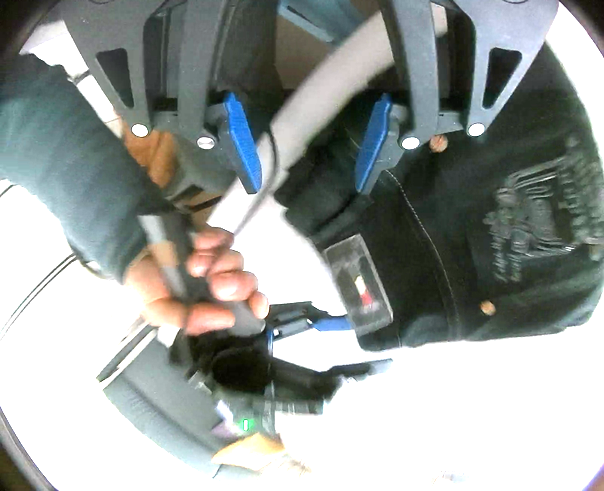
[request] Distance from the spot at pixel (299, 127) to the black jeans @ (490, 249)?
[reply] About 0.174 m
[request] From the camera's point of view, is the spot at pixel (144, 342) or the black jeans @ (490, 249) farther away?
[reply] The spot at pixel (144, 342)
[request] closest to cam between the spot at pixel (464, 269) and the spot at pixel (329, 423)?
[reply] The spot at pixel (464, 269)
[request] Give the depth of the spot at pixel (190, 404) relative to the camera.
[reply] About 0.997 m
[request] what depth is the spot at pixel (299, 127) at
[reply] About 0.175 m
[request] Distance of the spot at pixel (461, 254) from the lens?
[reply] About 0.142 m
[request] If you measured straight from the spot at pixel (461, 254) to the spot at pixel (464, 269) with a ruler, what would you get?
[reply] About 0.012 m
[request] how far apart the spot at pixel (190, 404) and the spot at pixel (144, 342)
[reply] About 0.442 m
